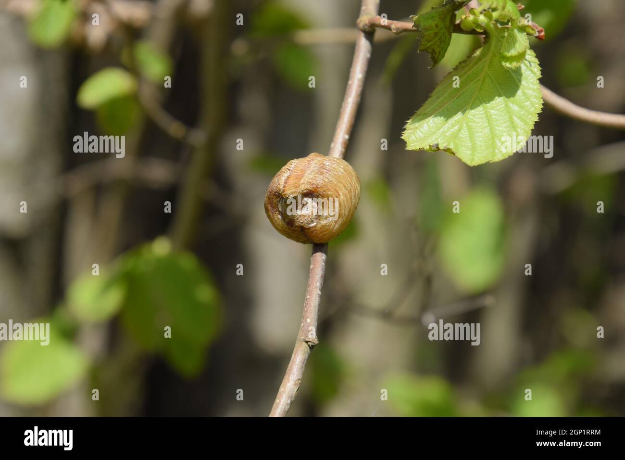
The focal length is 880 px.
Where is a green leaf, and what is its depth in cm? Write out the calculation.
Pixel: (479, 107)
Opposite edges: (409, 149), (538, 64)
Apparent size = √((538 - 409)² + (149 - 64)²) = 154 px
Actual size ≈ 4.0 cm
Depth = focal length · actual size / apparent size = 880 · 4.0 / 154 = 22.9 cm
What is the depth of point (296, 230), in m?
0.219
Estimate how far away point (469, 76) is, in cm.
23.1
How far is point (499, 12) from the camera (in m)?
0.216
